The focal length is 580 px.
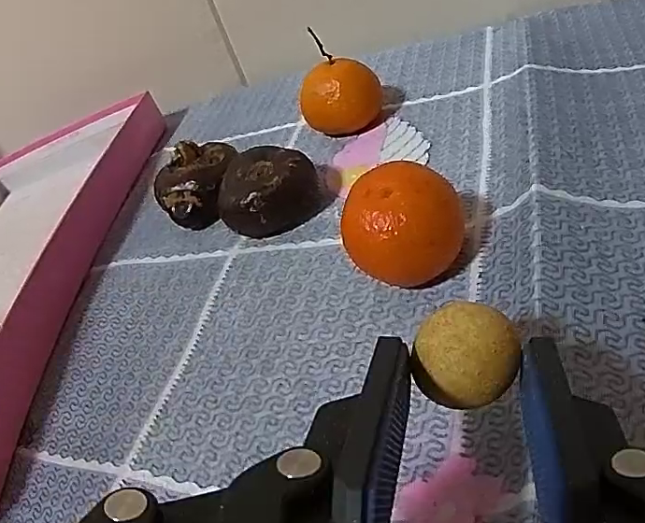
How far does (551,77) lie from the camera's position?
24.4 cm

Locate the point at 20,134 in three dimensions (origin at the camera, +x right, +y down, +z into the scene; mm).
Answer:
(-298, -109, 493)

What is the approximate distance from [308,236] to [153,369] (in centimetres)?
8.0

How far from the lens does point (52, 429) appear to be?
20.5cm

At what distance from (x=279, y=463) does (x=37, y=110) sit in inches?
19.19

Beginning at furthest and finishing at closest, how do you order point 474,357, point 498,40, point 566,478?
1. point 498,40
2. point 474,357
3. point 566,478

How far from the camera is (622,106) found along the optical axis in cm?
21.3

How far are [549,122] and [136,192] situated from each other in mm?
232

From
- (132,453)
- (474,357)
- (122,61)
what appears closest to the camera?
(474,357)

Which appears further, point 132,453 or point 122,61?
point 122,61

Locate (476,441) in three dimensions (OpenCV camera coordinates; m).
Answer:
(0.037, 0.046, 0.136)

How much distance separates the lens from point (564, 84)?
0.238 m

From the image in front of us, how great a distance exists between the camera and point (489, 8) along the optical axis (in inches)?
12.70

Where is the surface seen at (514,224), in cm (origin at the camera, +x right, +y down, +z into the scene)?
(6.4, -1.2, 18.7)

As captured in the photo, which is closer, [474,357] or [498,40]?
[474,357]

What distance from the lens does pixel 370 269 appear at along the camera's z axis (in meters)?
0.179

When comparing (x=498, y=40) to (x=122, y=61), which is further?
(x=122, y=61)

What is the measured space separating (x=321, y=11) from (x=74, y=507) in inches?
12.44

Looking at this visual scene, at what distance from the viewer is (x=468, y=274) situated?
0.180 m

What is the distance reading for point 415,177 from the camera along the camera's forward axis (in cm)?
17.2

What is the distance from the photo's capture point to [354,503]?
0.252 ft

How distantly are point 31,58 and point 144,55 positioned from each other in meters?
0.122

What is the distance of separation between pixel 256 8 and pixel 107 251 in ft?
0.625
